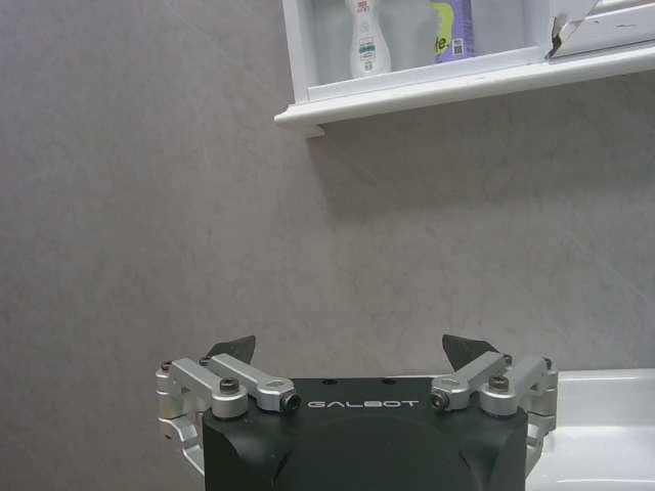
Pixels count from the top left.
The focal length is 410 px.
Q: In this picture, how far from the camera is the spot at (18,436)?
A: 78.4 centimetres
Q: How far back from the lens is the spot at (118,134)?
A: 64.4 centimetres
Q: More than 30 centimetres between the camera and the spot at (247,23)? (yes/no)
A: yes
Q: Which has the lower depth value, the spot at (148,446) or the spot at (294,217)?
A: the spot at (294,217)
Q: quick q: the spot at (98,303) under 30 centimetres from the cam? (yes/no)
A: no
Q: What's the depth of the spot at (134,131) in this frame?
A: 63.7 centimetres
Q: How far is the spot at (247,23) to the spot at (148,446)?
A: 72.9 centimetres
